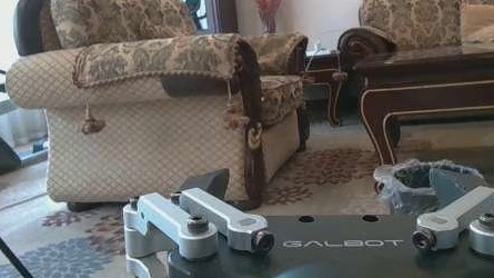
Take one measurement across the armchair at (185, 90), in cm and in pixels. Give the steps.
Real size ≈ 120.2 cm
Edges: (6, 87), (301, 93)
Size in the image = sqrt((301 - 6)^2 + (93 - 87)^2) = 295 px
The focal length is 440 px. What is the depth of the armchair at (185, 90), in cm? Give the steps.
Distance from the camera = focal length * real size / size in the image = 440 * 120.2 / 295 = 179.3 cm
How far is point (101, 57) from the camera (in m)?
1.562
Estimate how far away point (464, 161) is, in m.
1.969
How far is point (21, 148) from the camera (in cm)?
346.8
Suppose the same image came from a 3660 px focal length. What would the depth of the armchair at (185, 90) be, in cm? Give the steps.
Distance from the camera = focal length * real size / size in the image = 3660 * 120.2 / 295 = 1491.3 cm
